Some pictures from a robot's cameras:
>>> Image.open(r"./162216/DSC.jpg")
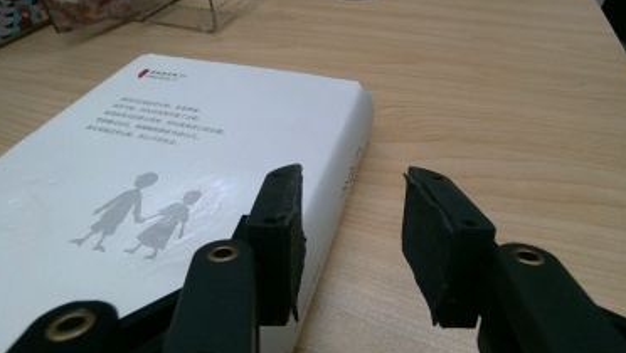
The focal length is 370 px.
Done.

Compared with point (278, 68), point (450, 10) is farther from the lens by 0.074 metres.
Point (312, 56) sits 0.311 metres from the camera.
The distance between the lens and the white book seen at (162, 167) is 0.157 metres.
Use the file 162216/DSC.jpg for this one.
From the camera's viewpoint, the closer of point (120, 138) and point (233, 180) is point (233, 180).
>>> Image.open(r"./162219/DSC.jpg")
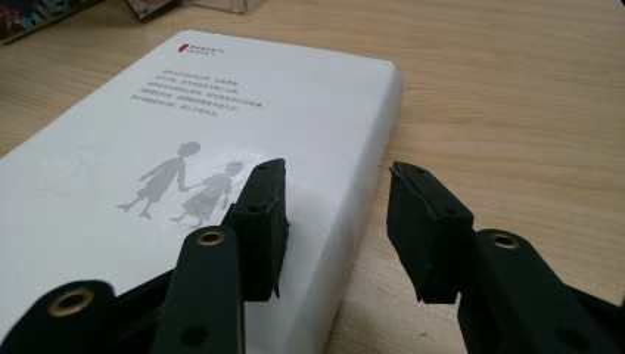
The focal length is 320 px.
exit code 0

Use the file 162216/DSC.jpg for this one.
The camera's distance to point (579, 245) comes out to 0.166 metres.
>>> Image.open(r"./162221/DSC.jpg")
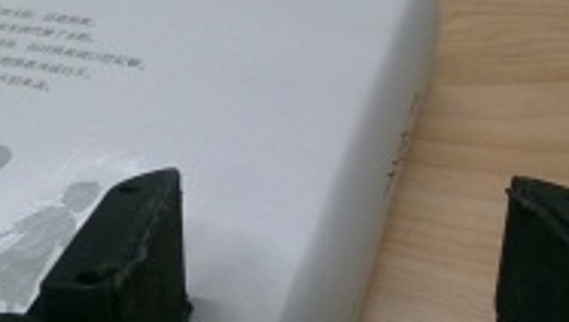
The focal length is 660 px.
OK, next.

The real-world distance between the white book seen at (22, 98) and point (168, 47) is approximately 0.035 metres.
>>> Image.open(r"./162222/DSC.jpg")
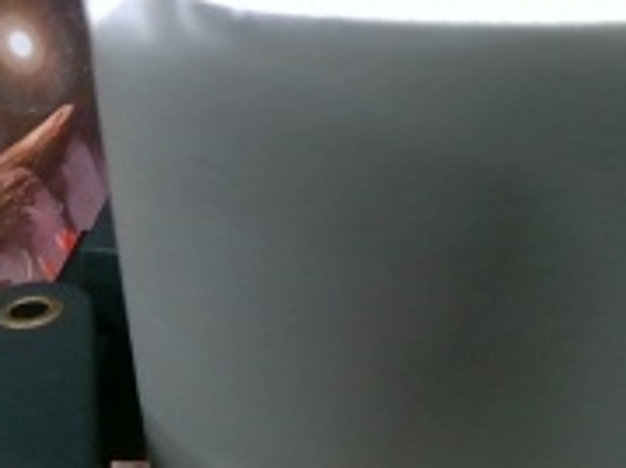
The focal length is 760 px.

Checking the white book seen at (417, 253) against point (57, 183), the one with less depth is the white book seen at (417, 253).
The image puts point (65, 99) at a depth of 0.262 metres.
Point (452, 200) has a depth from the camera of 0.045 metres.
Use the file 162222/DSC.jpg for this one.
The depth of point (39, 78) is 0.256 metres.
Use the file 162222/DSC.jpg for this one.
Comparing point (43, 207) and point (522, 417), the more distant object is point (43, 207).
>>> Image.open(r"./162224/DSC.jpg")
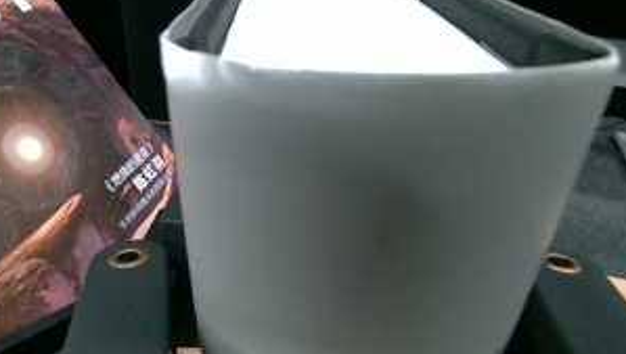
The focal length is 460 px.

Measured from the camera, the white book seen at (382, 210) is 0.047 metres away.
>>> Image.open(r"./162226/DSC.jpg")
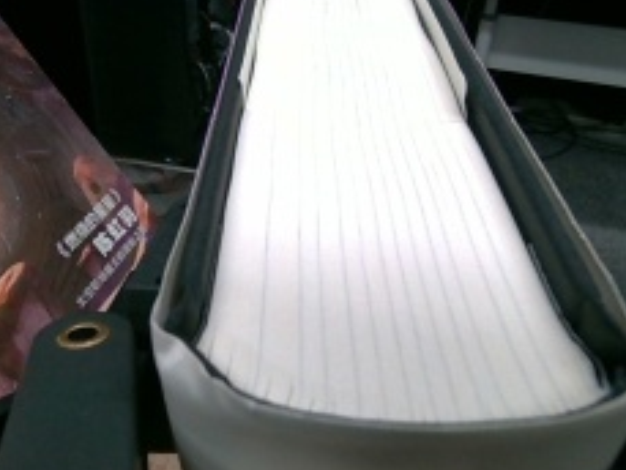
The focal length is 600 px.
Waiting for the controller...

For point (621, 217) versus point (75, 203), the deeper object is point (621, 217).
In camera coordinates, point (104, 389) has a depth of 0.063 metres.
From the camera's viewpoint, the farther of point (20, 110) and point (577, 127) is point (577, 127).
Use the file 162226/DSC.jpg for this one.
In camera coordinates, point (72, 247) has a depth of 0.203 metres.
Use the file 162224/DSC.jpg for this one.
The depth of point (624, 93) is 1.794 metres.
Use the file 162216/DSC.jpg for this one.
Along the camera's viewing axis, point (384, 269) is 0.162 metres out.
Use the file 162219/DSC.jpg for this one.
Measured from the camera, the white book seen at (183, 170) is 0.127 metres away.
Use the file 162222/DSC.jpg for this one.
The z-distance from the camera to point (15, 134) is 0.244 metres.
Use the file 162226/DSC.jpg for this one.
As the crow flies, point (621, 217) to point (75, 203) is 1.579 metres.
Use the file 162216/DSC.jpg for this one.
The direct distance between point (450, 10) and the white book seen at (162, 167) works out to 0.341 metres.
